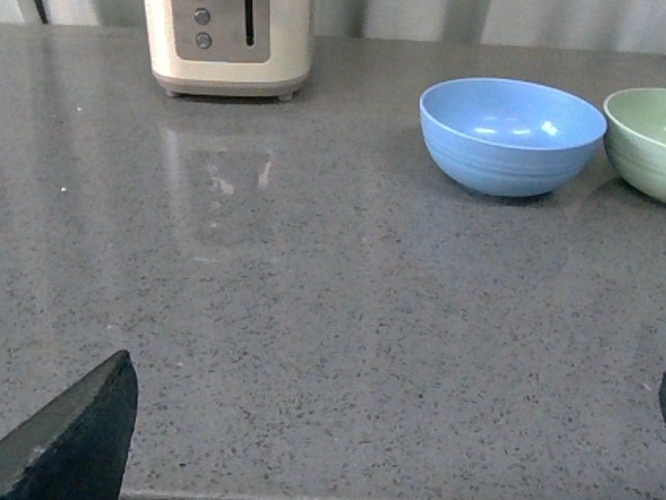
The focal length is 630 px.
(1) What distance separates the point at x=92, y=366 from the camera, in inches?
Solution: around 12.0 in
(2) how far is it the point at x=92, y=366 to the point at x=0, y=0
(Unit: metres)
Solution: around 0.704 m
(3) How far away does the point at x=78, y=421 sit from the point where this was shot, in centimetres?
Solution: around 8.1 cm
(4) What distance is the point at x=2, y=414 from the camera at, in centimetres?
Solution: around 27.9 cm
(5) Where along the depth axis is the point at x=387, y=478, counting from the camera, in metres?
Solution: around 0.259 m
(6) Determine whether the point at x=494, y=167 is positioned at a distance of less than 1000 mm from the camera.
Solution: yes
